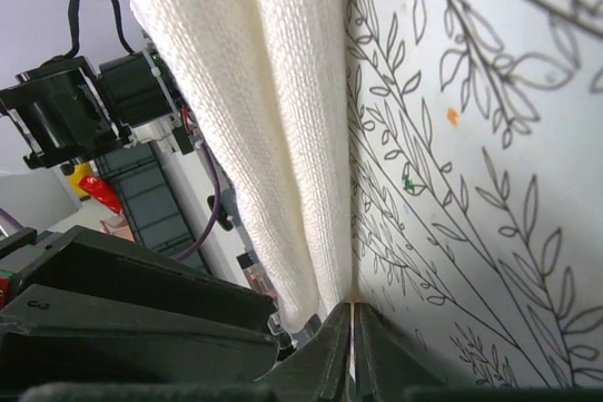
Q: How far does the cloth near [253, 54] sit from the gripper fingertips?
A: Around 95 millimeters to the cloth near [253, 54].
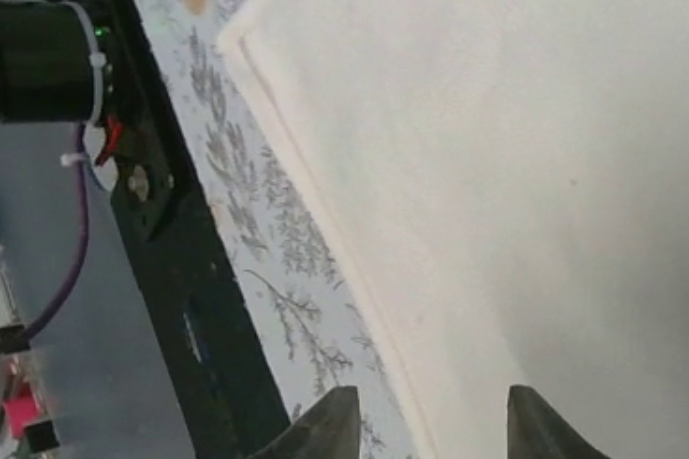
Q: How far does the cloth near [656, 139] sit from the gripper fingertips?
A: Around 77 millimeters to the cloth near [656, 139].
